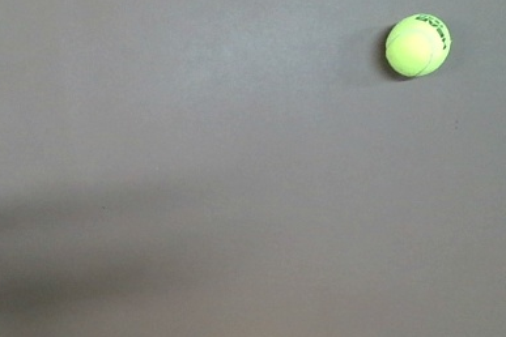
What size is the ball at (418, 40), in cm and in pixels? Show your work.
True size ≈ 6.5 cm
Edge pixels: (418, 15), (418, 76)
Size in the image = 76 − 15 = 61 px
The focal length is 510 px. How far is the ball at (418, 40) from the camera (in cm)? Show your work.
Distance = focal length × true size / size in the image = 510 × 6.5 / 61 = 54.3 cm
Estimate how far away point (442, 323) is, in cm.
67.4
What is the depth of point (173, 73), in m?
0.609
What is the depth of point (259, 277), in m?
0.664
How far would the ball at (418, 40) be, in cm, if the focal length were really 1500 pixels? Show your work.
Distance = focal length × true size / size in the image = 1500 × 6.5 / 61 = 159.8 cm
